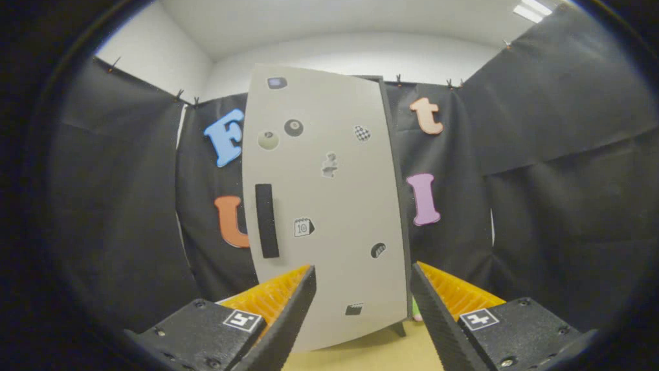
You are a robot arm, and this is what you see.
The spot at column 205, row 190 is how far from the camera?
It's roughly 40.2 inches from the lens.
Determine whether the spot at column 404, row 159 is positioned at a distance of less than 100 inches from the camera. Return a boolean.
true
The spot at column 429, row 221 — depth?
The camera is 37.8 inches from the spot at column 429, row 221.
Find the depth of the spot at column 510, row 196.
Approximately 29.6 inches.
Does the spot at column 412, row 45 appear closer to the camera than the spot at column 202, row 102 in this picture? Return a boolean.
false
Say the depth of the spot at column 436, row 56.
About 51.6 inches.
